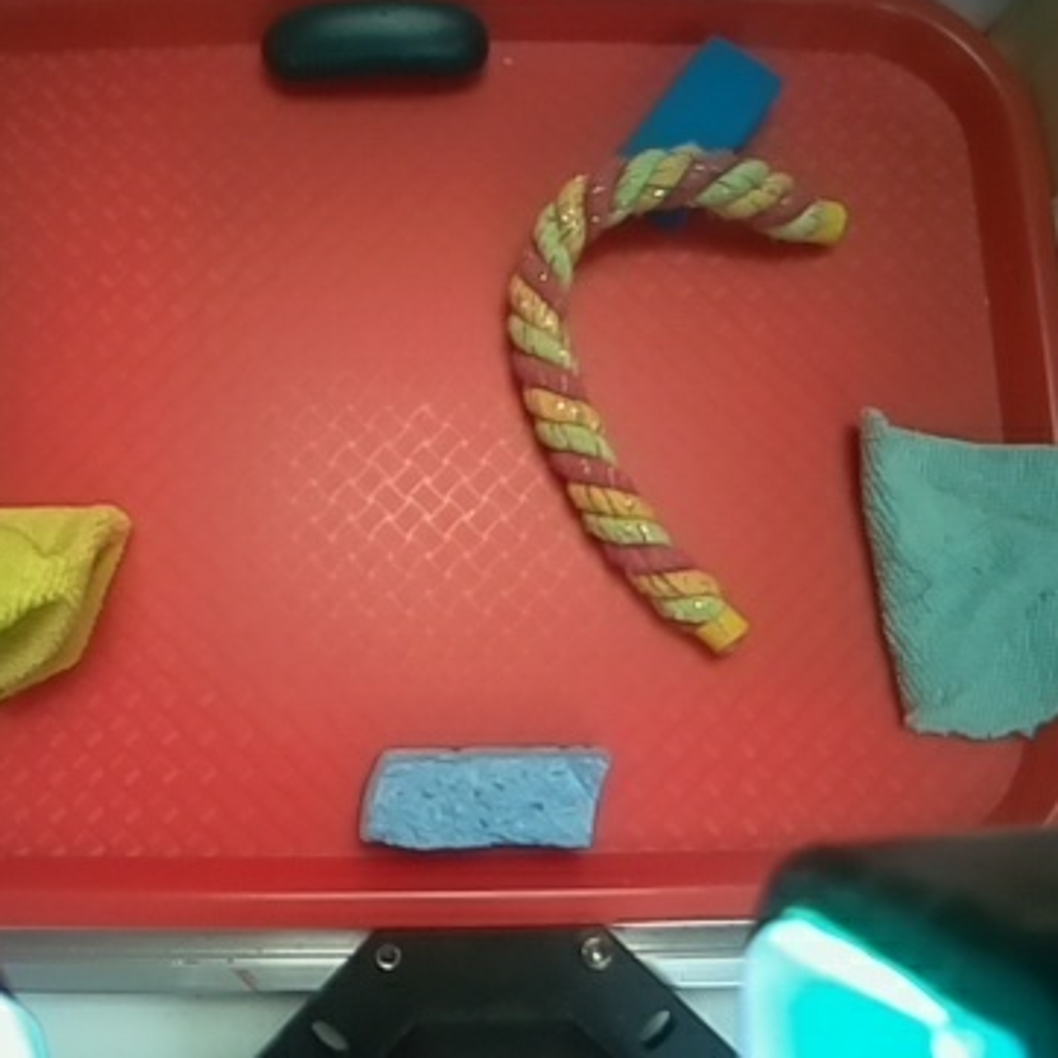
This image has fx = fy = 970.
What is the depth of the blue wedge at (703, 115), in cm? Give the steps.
Actual span ~ 3.4 cm
Opposite edges: (668, 87), (743, 148)
Span in pixels = sqrt((743 - 668)**2 + (148 - 87)**2) = 97 px
Distance from the camera = focal length * actual span / span in pixels = 970 * 3.4 / 97 = 34.0 cm
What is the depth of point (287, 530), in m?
0.316
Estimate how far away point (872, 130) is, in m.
0.336
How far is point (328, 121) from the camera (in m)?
0.331
